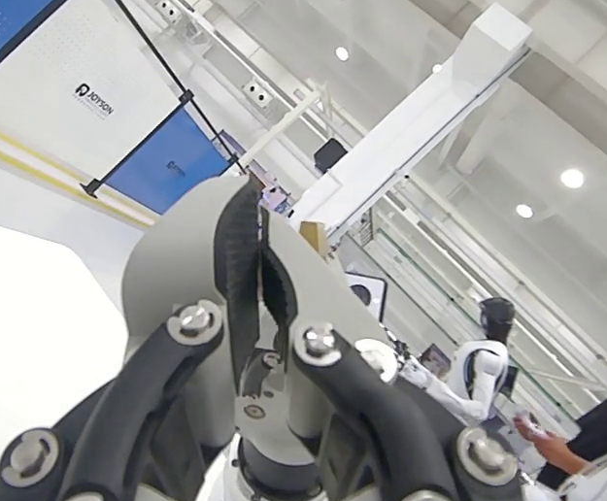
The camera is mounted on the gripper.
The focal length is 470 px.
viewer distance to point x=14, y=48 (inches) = 85.2
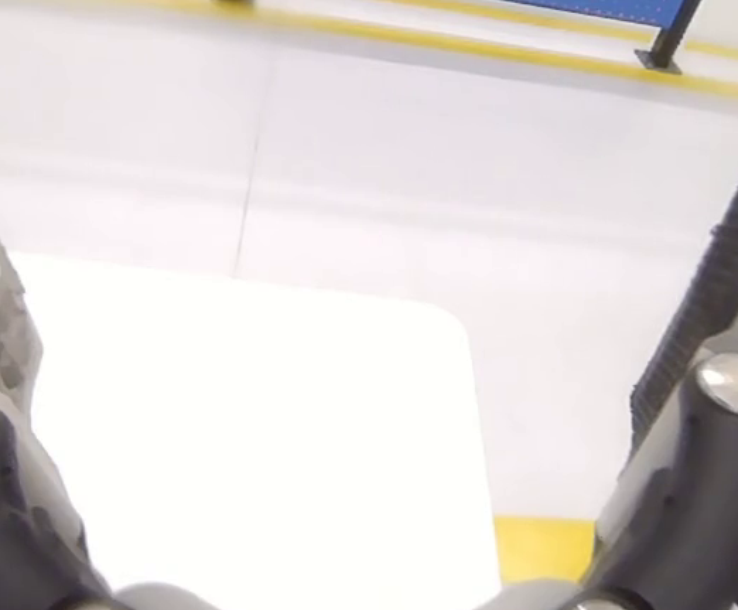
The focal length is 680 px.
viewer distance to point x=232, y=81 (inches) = 64.6
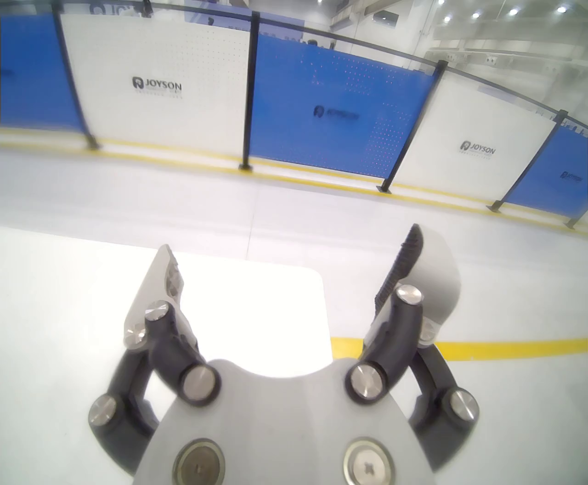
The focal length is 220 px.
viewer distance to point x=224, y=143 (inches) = 76.8
